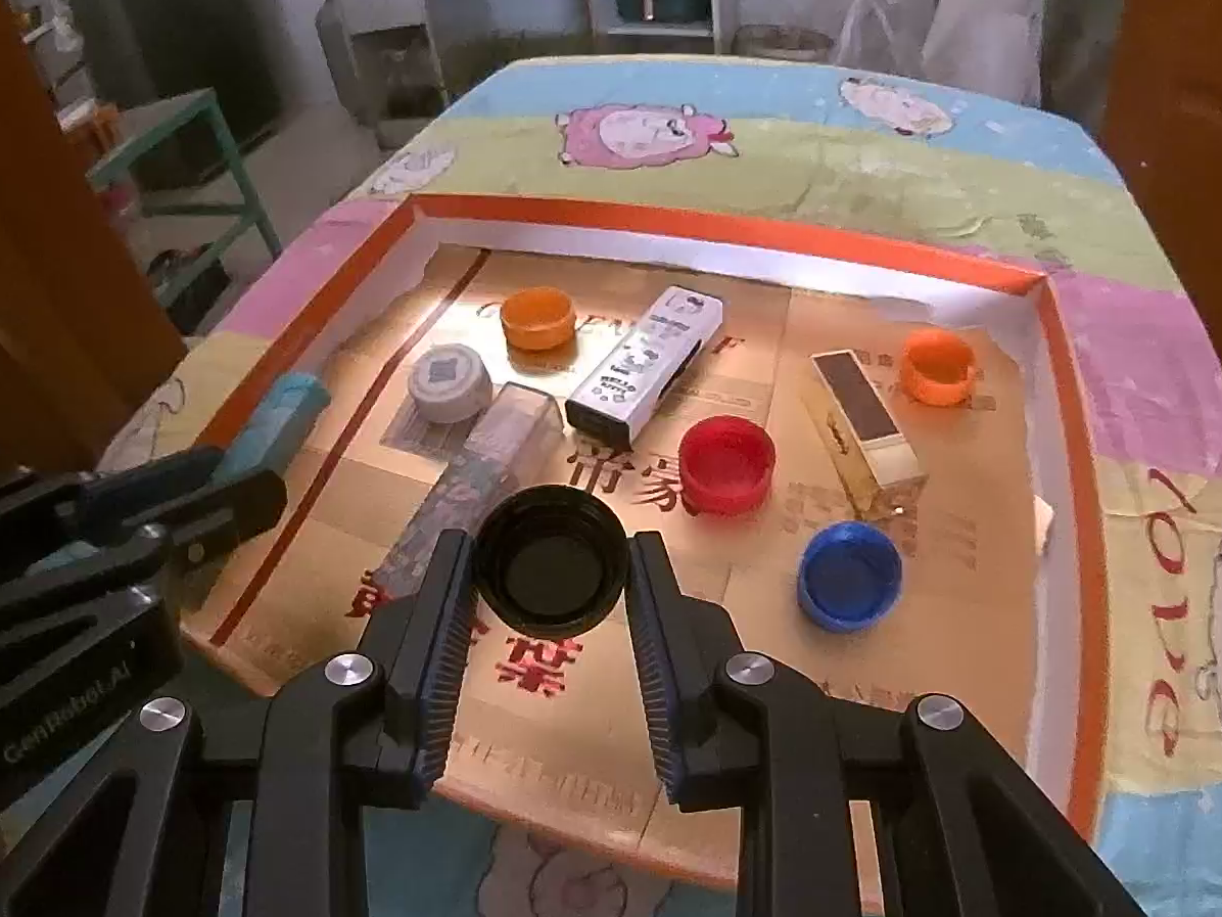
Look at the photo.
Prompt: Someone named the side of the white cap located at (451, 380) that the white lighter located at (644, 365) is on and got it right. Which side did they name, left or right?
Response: right

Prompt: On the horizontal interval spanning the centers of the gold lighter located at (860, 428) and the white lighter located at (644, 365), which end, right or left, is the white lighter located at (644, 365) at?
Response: left

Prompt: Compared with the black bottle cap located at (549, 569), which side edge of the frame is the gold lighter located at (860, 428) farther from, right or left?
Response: left

